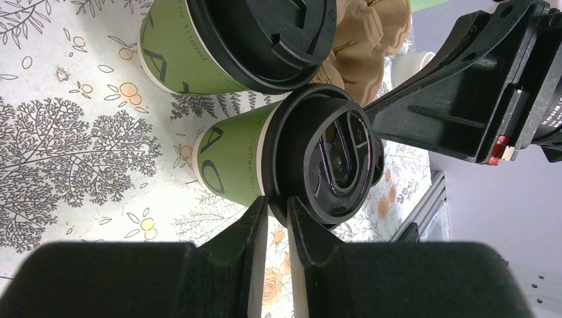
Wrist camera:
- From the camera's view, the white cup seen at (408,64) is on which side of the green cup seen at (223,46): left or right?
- Right.
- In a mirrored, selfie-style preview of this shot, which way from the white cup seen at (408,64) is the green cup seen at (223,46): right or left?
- Right.
